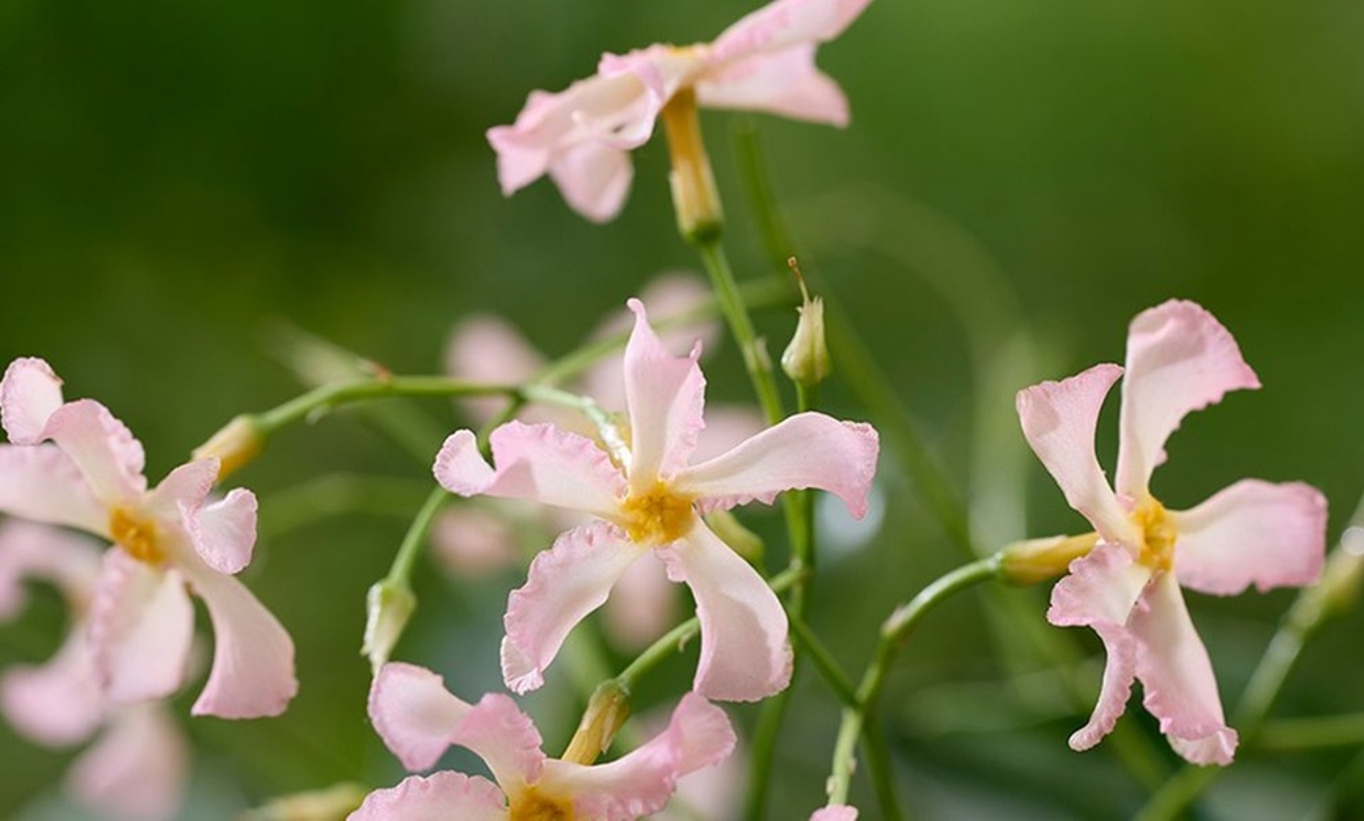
What distance separates the pink petal near [790, 464] from the camera, in centimetres?
12.4 cm
Looking at this photo, what's the depth of the spot at [411, 688], in centimetres?
12.1 cm
How far does the spot at [1087, 596] lie from the point of view of this shot, in centimetres?
12.2 cm
What's the distance from my viewpoint to the spot at [146, 676], in centimetres?
13.8 cm
Guess how far the spot at [593, 556] is from the lens. (Unit: centimetres)
12.5 cm
Find the distance between the spot at [593, 556] and the pink petal near [790, 464]. (Unit: centimetres)
1.1 cm
